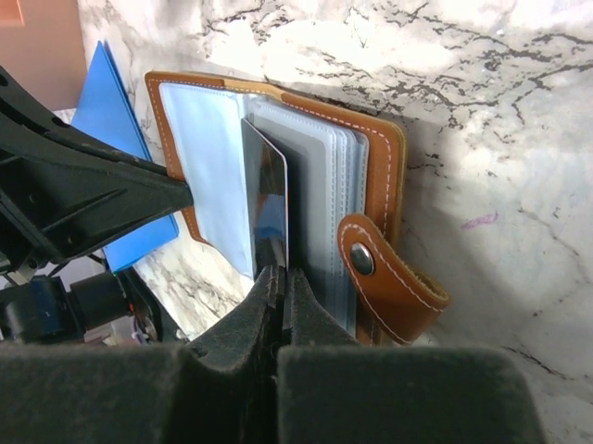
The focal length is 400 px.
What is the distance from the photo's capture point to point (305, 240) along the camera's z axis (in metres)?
0.140

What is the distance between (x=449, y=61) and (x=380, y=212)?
0.138 ft

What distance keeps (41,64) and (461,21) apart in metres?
0.377

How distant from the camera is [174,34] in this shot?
21.3 centimetres

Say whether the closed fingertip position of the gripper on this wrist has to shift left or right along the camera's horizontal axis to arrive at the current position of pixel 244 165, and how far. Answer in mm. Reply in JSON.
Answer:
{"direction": "left", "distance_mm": 19}

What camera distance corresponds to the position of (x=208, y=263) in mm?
276

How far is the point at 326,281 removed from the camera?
0.449 ft

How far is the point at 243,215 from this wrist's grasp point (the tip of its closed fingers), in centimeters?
4.8

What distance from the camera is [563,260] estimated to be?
91 mm

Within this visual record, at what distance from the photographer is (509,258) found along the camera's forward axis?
0.102m

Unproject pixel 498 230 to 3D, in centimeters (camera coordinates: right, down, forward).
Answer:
(5.2, 0.2, 10.2)

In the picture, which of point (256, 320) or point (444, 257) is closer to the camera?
point (256, 320)

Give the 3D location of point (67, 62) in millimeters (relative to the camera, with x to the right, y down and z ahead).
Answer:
(-207, -144, 362)

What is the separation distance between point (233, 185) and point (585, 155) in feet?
0.444

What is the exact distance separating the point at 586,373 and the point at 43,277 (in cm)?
51.2

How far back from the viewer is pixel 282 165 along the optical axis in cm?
13.5

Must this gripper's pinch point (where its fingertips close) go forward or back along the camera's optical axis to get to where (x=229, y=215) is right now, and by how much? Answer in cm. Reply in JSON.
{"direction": "forward", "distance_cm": 5.0}

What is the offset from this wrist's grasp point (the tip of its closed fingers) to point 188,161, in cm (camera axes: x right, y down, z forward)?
(-5.3, -5.1, 6.2)

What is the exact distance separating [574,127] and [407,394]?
78 mm

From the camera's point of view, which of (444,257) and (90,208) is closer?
(444,257)

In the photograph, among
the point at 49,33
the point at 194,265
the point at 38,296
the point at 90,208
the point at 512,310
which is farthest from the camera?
the point at 38,296

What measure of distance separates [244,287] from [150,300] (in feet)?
0.819

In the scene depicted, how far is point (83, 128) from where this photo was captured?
15.64 inches

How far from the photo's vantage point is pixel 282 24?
5.66 inches

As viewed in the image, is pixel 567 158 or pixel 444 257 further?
pixel 444 257

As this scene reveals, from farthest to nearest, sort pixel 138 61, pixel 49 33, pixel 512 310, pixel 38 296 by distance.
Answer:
1. pixel 38 296
2. pixel 49 33
3. pixel 138 61
4. pixel 512 310

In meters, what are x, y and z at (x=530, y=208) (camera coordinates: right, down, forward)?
(0.056, -0.003, 0.094)
